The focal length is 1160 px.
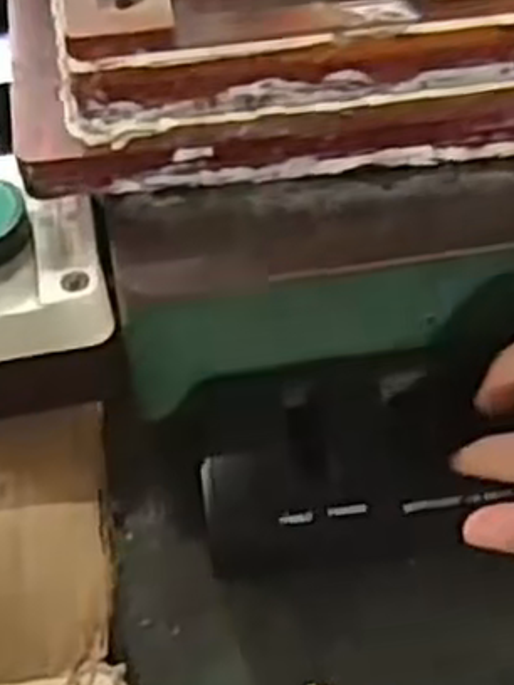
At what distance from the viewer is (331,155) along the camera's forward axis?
347 mm

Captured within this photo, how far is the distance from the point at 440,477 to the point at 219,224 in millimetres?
99

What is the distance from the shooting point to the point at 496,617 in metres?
0.330

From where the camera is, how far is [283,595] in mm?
330

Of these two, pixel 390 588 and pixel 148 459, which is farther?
pixel 148 459

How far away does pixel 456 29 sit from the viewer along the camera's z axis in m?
0.332

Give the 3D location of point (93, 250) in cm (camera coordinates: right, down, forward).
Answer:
(-4.9, -2.8, 35.1)

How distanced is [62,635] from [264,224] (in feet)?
0.430

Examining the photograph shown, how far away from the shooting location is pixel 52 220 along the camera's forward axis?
0.356m

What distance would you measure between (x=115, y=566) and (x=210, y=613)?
3.2 cm

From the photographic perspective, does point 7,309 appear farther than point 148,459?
No

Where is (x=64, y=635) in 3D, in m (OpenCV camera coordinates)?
(-0.054, 0.083, 0.335)

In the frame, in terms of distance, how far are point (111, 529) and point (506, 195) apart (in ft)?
0.510

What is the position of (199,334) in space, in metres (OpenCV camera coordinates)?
(-0.017, -0.002, 0.341)

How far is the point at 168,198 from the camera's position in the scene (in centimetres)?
35.2

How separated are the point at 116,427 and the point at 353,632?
104 mm

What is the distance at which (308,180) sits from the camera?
35.3 centimetres

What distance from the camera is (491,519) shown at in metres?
0.325

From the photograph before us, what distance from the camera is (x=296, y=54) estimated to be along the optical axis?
0.328m

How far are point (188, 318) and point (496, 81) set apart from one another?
0.117 meters
